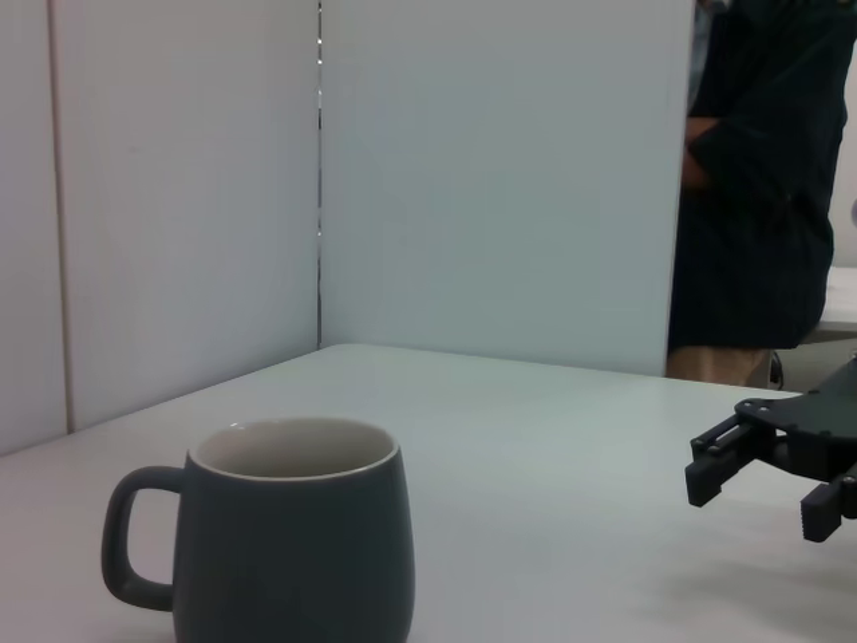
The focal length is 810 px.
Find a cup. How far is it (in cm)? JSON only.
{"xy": [296, 543], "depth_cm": 27.6}
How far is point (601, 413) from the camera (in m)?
0.676
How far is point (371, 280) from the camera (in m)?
0.883
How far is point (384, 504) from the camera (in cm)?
29.6
